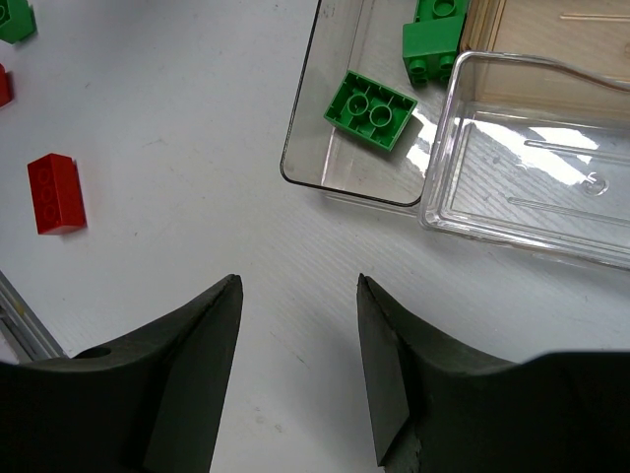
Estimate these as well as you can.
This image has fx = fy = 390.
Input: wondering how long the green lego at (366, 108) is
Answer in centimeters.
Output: approximately 4.6 cm
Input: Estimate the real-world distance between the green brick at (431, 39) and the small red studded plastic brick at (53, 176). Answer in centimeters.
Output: approximately 31.0 cm
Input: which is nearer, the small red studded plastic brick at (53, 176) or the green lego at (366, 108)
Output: the green lego
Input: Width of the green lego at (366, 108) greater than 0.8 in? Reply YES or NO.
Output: YES
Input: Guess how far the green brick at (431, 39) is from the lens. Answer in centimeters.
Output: approximately 20.6 cm
